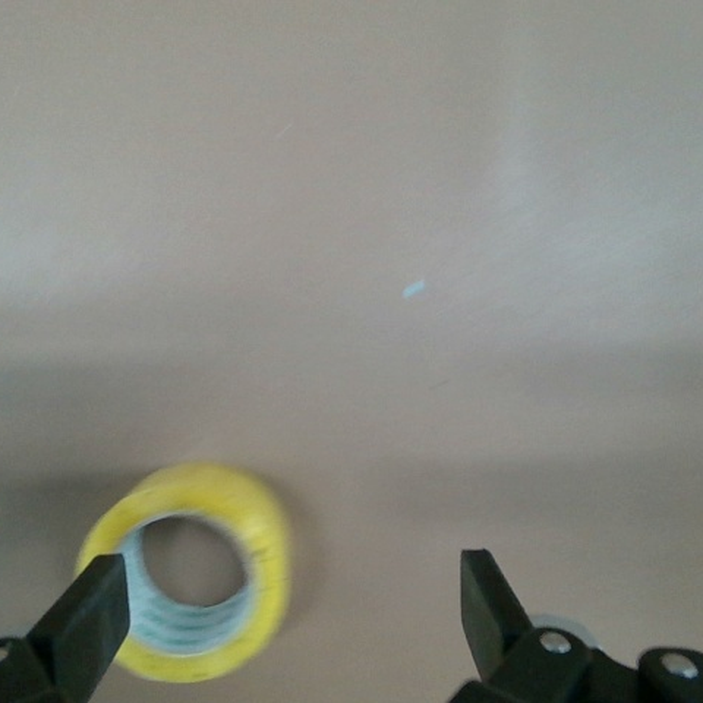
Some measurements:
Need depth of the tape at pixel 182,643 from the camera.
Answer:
Approx. 31.0 centimetres
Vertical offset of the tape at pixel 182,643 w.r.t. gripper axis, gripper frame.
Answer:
11.6 centimetres down
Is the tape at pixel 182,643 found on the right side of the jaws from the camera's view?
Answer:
No
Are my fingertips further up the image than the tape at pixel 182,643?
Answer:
Yes
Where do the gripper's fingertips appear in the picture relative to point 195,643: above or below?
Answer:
Above
